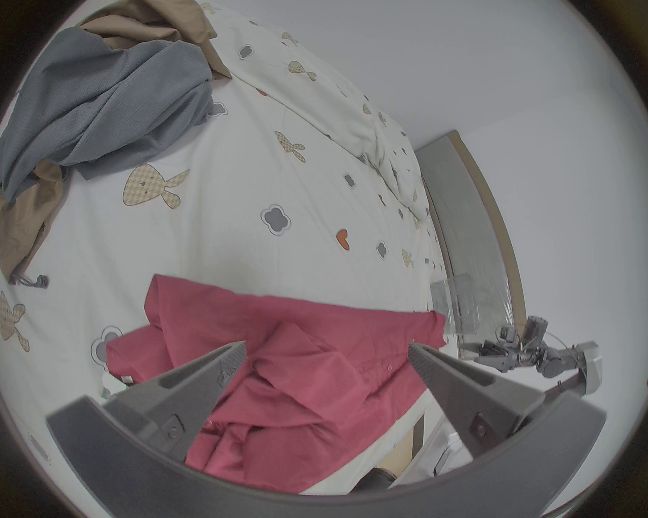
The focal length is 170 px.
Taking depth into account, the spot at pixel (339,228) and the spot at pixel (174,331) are 299 mm apart.
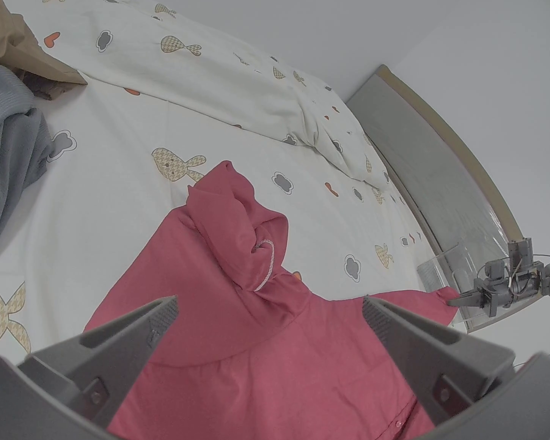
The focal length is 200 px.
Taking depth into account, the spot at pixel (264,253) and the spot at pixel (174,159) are 177 mm apart.
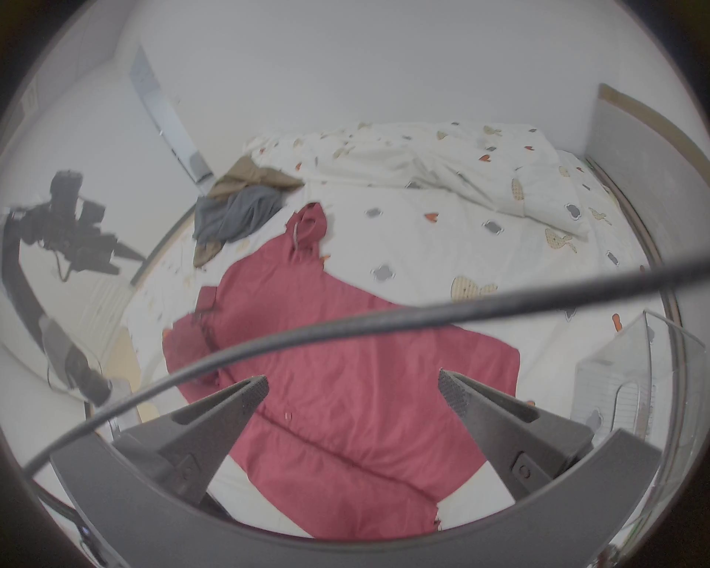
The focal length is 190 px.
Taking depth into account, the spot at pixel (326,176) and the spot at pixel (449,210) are 468 mm apart.
